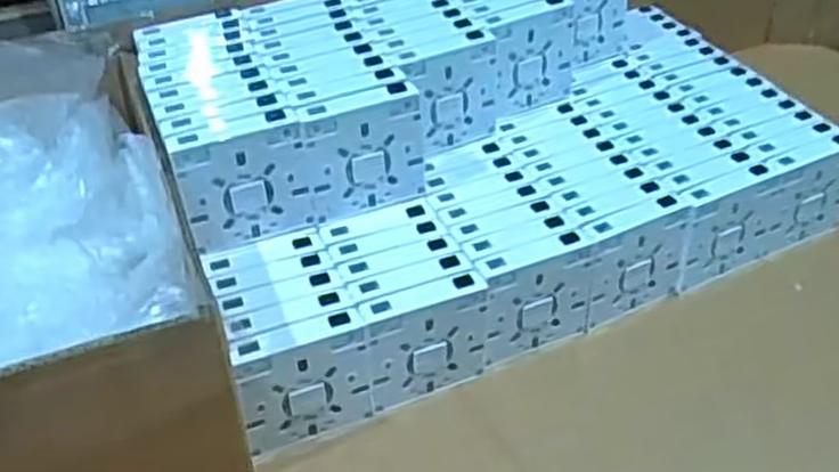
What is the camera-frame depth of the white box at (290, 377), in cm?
54.3
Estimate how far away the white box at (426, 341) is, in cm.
57.2
